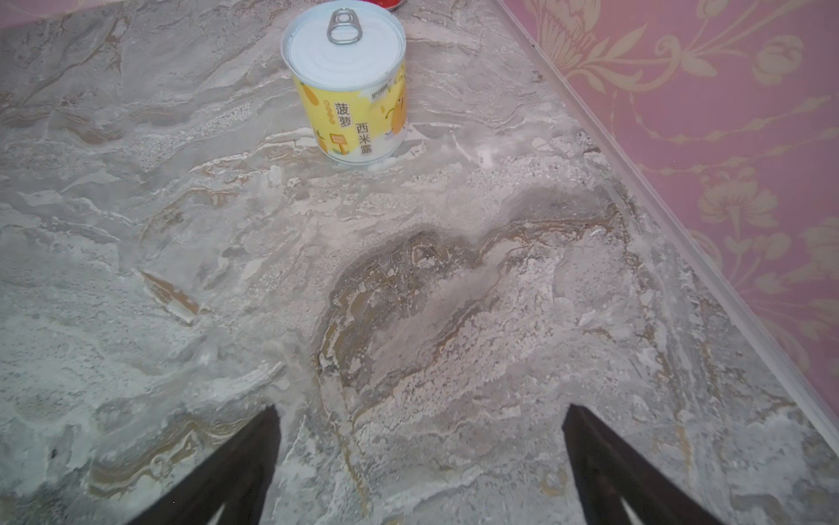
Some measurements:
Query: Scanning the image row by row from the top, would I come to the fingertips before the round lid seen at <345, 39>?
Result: No.
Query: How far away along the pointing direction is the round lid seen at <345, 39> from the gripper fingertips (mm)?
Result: Roughly 155mm ahead of the tips.
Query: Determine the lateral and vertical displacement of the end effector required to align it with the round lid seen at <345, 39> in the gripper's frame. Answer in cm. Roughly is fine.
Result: It's 5cm to the left and 12cm up in the gripper's frame.
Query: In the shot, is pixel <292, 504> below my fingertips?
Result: Yes.
